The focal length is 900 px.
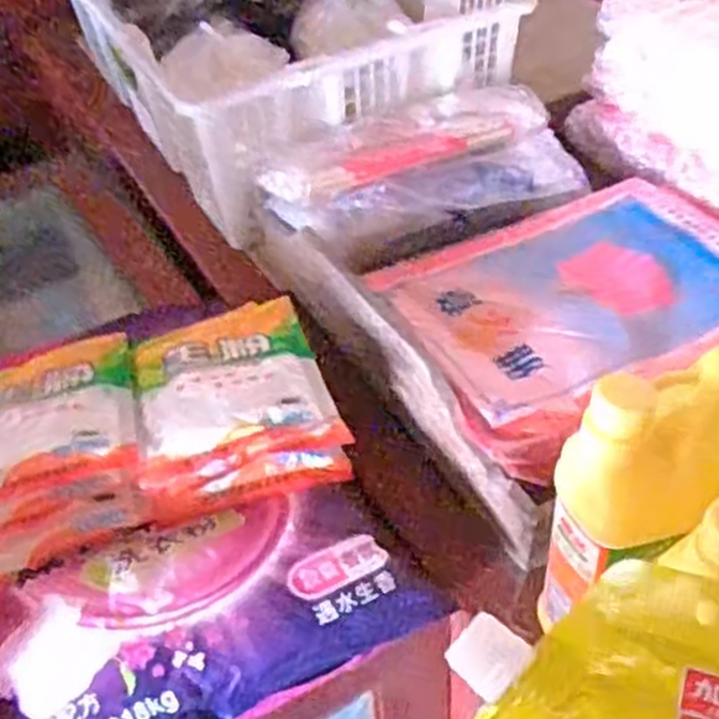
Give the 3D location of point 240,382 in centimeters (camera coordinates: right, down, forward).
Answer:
(-8.0, 1.6, 61.4)

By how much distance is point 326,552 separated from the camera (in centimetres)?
55.2

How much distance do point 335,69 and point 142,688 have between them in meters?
0.519

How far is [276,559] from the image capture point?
54.5 cm

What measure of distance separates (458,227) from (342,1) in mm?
334

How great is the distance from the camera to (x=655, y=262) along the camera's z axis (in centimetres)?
69.7

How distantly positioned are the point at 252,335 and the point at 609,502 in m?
0.324

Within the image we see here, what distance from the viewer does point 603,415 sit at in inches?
15.97

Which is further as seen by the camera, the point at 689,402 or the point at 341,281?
the point at 341,281

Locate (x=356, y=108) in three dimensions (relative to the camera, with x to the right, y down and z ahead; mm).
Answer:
(-2, -216, 810)

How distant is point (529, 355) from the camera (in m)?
0.638

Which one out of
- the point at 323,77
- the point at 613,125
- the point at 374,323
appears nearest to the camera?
the point at 374,323

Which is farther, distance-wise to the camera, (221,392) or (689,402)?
(221,392)

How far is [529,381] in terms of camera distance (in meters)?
0.614

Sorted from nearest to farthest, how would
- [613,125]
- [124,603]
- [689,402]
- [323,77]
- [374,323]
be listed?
[689,402]
[124,603]
[374,323]
[323,77]
[613,125]

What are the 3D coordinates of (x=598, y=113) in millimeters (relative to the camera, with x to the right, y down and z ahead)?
(223, -228, 861)

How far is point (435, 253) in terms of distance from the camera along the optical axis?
0.728 metres

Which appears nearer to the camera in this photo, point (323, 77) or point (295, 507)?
point (295, 507)

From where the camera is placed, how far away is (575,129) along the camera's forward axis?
884 mm

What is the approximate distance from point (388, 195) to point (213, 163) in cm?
16.2

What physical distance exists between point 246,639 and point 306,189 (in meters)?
0.373

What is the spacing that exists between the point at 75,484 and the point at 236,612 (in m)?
0.131

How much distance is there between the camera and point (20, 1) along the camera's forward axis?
1488mm
